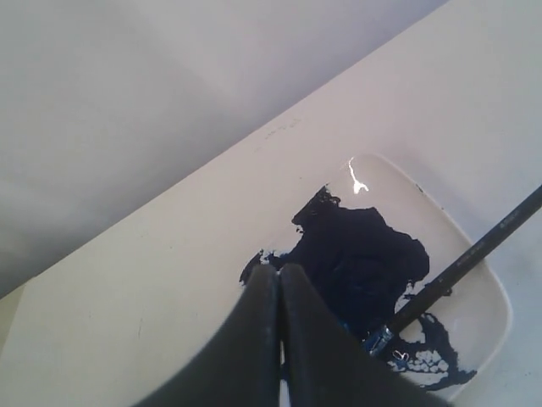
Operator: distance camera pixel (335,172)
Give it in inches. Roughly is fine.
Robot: It's roughly 19 inches from the lens.
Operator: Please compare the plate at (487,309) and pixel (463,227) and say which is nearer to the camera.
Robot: the plate at (487,309)
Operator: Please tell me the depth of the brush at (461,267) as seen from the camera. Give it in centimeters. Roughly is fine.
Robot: Looks like 31 centimeters.
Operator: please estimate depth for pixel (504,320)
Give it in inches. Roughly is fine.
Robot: Looks like 12 inches.
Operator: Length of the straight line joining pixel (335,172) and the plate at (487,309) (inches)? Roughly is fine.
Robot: Somewhere around 9 inches.
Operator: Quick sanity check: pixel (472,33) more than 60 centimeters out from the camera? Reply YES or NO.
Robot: NO
